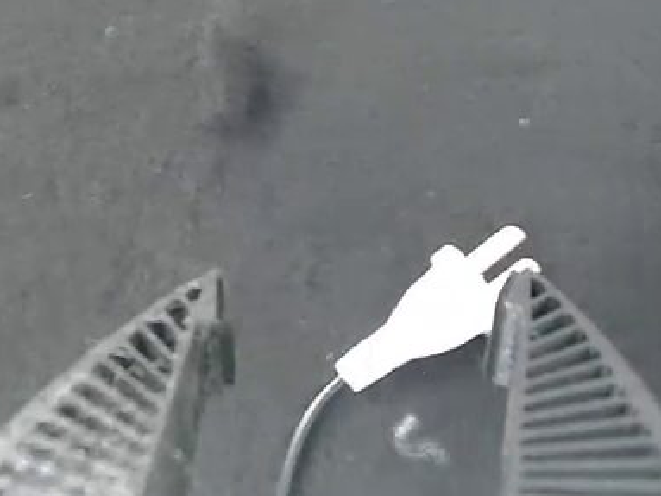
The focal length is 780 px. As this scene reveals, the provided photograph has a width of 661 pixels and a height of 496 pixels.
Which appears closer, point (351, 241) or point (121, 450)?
point (121, 450)

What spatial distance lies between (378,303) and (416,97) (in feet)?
0.197

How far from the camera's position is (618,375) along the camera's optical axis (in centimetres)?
10.7

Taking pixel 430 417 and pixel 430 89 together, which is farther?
pixel 430 89

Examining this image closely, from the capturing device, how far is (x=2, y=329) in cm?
20.0

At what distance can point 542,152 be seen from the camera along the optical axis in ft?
0.692

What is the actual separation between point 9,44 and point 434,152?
0.424 ft

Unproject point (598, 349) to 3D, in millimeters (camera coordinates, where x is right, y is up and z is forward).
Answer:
(37, -14, 112)

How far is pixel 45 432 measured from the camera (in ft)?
0.314

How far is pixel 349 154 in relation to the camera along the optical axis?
0.213 metres

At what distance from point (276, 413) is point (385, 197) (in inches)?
2.45

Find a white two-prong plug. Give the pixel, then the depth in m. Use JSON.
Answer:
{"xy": [437, 306], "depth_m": 0.195}

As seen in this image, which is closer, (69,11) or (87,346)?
(87,346)

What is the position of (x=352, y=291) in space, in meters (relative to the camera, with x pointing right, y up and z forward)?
(0.006, -0.011, 0.200)

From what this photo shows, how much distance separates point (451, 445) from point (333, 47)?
0.113 meters

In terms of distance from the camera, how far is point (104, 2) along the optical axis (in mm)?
231

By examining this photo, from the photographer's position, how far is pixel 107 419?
3.87 inches

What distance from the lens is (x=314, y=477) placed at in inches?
7.34
